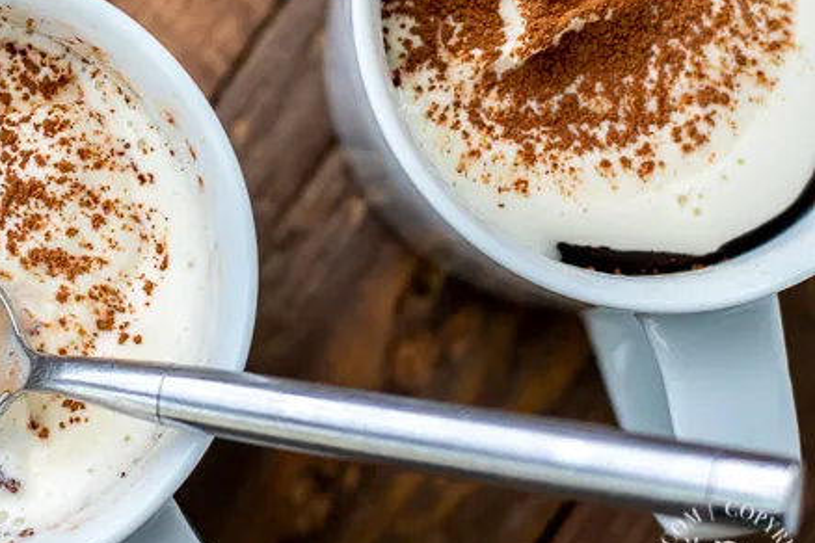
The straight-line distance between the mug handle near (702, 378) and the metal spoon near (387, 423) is 7 cm.
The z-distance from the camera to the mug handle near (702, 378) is 29 cm.
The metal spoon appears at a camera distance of 24 cm.
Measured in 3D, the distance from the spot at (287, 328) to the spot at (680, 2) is 9 cm.
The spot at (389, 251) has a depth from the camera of 34 cm.
